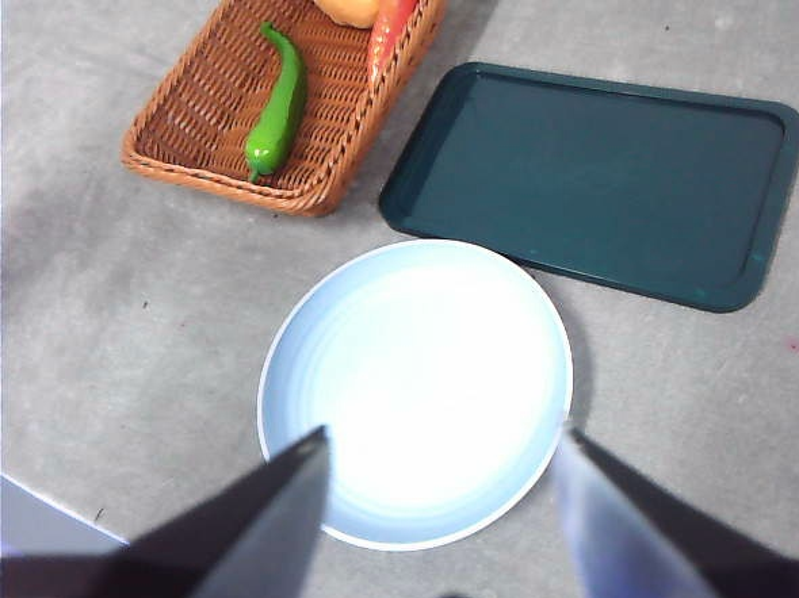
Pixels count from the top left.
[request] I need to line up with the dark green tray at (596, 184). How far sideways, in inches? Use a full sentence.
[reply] Relative to the jaws, the side-to-side position of the dark green tray at (596, 184) is 4.1in right.
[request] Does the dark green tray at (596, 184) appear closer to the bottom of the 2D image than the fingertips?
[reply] No.
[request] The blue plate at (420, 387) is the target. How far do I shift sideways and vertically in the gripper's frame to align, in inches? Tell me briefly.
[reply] Go 0.6in left and 4.2in down.
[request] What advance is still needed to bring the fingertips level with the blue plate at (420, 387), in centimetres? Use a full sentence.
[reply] The remaining forward travel before the fingers are even with the blue plate at (420, 387) is 24.4cm.
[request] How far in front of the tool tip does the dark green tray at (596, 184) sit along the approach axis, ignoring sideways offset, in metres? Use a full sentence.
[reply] The axial distance from the jaws to the dark green tray at (596, 184) is 0.321m.
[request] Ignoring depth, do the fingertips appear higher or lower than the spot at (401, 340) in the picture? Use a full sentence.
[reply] The fingertips are lower in the picture.
